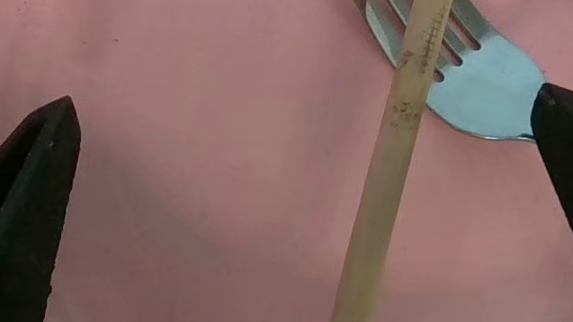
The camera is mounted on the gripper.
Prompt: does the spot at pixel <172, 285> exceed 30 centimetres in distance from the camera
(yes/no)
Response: No

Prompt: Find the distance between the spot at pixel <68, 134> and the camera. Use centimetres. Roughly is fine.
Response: 11 centimetres

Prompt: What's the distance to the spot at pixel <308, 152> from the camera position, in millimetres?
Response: 138 millimetres

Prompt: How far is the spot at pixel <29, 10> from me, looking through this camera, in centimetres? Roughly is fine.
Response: 12 centimetres

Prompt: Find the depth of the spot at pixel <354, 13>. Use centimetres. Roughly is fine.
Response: 14 centimetres

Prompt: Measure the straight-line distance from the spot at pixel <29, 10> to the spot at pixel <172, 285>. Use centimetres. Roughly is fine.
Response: 7 centimetres

